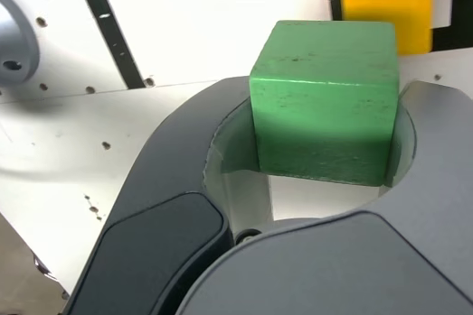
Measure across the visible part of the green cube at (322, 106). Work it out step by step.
True size ~ 5.4 cm
Opposite edges: (319, 179), (326, 21)
Size in pixels = sqrt((326 - 319)**2 + (179 - 21)**2) = 158 px
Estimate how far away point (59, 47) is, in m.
0.312
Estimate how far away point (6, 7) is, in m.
0.289
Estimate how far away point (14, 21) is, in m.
0.293
